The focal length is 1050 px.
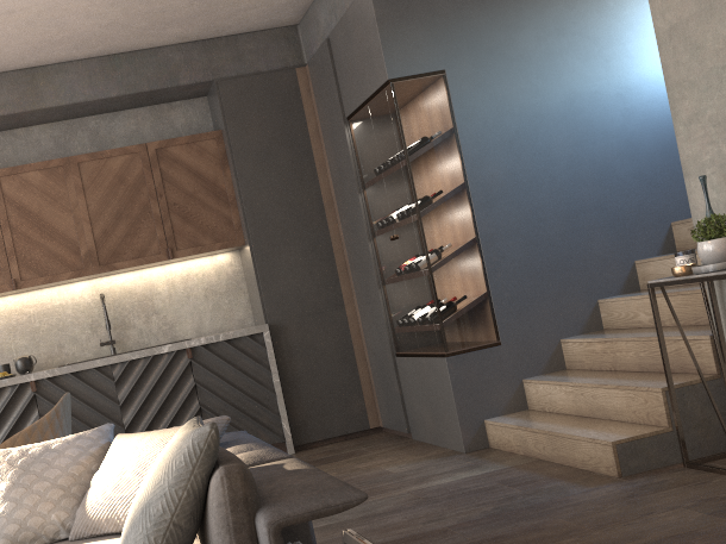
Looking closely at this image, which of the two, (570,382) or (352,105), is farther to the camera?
(352,105)

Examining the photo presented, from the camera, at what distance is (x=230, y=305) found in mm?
8010

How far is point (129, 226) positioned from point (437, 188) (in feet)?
8.25

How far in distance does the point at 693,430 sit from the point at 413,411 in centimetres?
241

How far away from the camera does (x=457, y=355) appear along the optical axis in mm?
6121

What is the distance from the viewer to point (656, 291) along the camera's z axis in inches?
237

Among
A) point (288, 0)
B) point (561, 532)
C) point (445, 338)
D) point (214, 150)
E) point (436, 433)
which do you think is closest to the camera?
point (561, 532)

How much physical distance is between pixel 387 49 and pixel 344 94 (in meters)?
0.93

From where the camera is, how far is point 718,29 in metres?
4.45

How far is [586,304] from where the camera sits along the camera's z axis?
20.8 feet

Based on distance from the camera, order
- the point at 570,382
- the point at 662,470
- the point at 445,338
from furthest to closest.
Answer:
the point at 445,338
the point at 570,382
the point at 662,470

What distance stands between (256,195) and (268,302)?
2.56 feet

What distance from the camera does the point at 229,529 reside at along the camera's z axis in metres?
2.39

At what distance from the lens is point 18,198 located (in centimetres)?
733

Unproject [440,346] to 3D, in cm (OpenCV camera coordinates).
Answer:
(45, 44, 618)

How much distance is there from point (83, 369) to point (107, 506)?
380 centimetres

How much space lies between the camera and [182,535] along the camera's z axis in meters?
2.51

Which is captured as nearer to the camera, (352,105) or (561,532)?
(561,532)

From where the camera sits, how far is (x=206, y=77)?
7.60 m

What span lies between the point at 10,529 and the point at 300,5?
4.76 m

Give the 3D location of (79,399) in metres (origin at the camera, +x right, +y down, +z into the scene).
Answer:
(-1.96, 0.88, 7.10)

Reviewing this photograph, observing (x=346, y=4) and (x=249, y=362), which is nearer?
(x=346, y=4)

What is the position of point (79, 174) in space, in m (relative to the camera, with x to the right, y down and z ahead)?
(-2.04, -0.70, 7.45)
